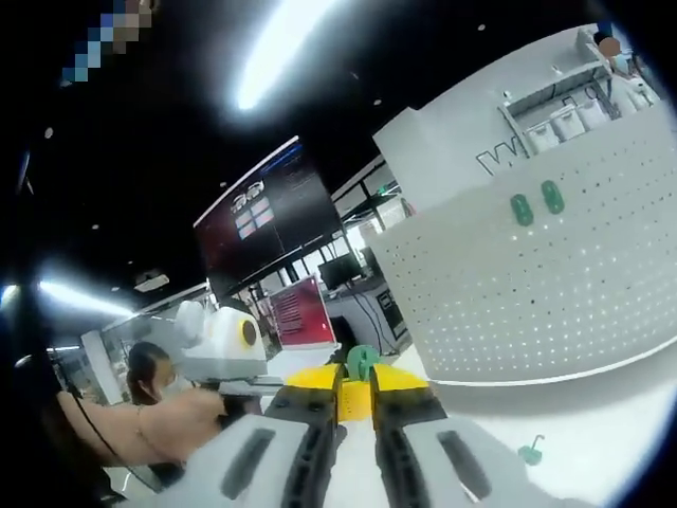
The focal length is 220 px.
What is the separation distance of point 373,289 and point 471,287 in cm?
216.4

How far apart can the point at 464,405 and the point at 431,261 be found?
0.978 feet

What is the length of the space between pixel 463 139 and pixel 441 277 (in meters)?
2.651

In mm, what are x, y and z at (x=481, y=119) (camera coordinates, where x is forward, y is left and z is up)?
(1948, -1535, 1681)

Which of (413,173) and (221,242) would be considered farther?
(413,173)

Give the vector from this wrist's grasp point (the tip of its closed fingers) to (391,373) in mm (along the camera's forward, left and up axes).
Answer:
(-21, -9, -4)

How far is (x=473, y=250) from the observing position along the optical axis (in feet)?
1.013

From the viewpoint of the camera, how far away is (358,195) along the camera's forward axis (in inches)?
174.62

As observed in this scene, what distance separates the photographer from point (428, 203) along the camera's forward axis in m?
2.711

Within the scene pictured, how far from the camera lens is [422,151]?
8.371 ft

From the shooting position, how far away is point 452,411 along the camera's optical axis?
336 millimetres

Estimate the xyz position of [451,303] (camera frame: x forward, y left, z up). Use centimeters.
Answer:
(36.6, -17.4, -7.7)

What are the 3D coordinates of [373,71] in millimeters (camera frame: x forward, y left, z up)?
(1795, -229, 2062)

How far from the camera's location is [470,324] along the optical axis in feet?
1.143

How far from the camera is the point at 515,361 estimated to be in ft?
0.961

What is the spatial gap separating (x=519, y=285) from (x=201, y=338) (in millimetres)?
395

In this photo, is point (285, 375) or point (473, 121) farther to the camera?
point (473, 121)

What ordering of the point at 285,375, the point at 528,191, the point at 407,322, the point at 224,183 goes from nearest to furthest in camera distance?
1. the point at 528,191
2. the point at 407,322
3. the point at 285,375
4. the point at 224,183

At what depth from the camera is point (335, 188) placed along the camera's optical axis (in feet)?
14.882

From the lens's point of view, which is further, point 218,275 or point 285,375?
point 218,275

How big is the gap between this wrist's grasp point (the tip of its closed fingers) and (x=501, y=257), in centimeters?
26.4

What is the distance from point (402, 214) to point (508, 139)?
2.299 m

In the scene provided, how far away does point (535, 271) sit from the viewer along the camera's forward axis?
0.796ft

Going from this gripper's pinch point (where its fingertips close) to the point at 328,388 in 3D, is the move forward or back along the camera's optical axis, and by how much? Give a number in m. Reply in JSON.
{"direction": "back", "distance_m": 0.050}

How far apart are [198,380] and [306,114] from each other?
2800 millimetres

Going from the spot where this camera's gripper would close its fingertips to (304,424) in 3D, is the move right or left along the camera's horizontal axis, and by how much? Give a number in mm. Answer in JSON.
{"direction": "left", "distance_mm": 26}

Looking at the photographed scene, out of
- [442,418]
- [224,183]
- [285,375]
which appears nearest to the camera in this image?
[442,418]
